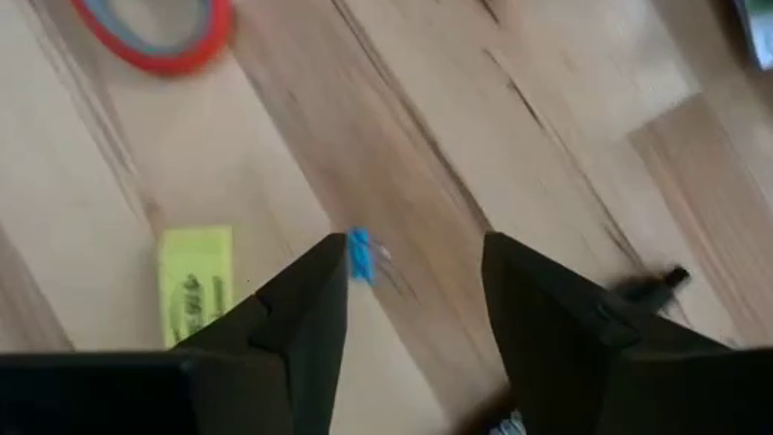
Query: Horizontally in the image, which side of the gripper is the yellow eraser on?
[A] left [B] right
Result: A
Query: Assess: does a 2.3in forward motion of the gripper leave the fingertips short of the yellow eraser?
[A] Yes [B] No
Result: B
